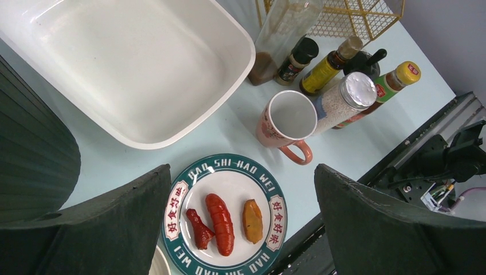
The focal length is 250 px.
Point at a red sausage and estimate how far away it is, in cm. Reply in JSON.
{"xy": [220, 224], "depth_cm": 36.9}
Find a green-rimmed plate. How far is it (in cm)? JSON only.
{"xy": [229, 162], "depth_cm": 41.6}
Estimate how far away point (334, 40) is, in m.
0.587
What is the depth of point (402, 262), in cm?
6.7
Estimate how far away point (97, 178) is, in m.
0.371
